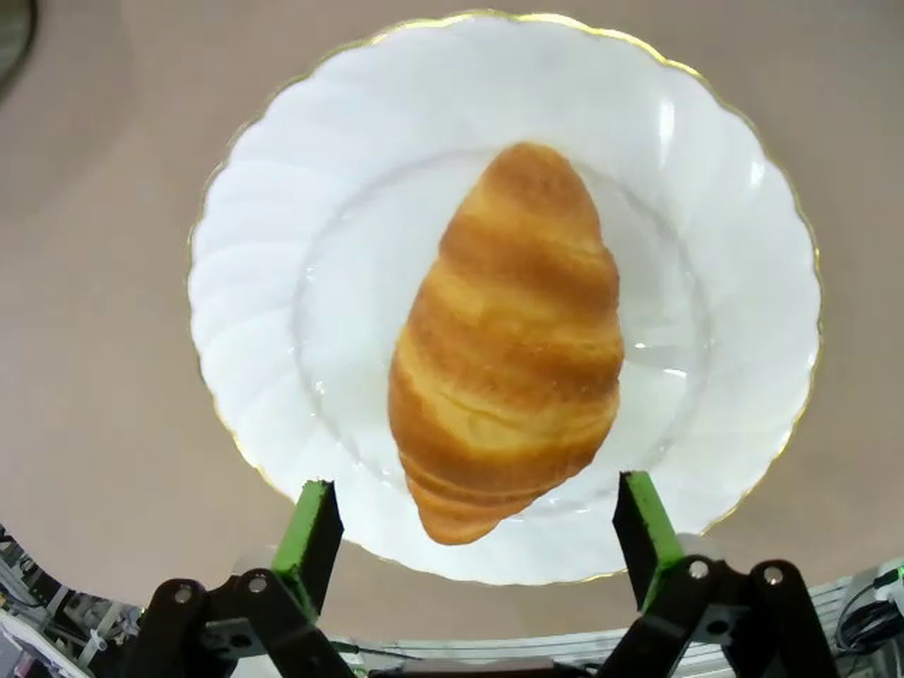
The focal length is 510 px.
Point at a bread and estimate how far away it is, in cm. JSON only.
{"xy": [510, 353], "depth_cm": 12.4}
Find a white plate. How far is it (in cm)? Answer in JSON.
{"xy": [334, 197], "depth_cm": 14.6}
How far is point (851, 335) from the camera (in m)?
0.147
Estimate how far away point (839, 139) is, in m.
0.117
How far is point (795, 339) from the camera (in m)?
0.139
